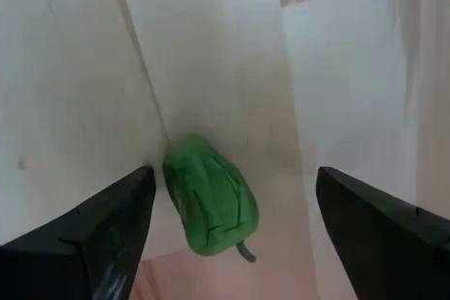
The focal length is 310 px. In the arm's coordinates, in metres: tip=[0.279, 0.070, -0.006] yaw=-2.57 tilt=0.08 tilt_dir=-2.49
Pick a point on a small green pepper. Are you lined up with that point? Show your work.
Small green pepper: at (210, 201)
Spot straight below the gripper: (235, 182)
Error right in the picture ~ -0.011 m
Error up in the picture ~ 0.002 m
Picture right, in the arm's axes = (cos(yaw), sin(yaw)) = (cos(-2.57), sin(-2.57)) = (-0.841, -0.541)
Picture up, in the arm's axes = (-sin(yaw), cos(yaw)) = (0.541, -0.841)
Move = error right * picture right + error up * picture up = -0.011 * (-0.841, -0.541) + 0.002 * (0.541, -0.841) = (0.010, 0.004) m
Goal = tip + move = (0.279, 0.070) + (0.010, 0.004) = (0.289, 0.074) m
Length of the move = sqrt(0.010**2 + 0.004**2) = 0.011 m
Lined up (within 0.02 m)? 0.011 < 0.02, so yes
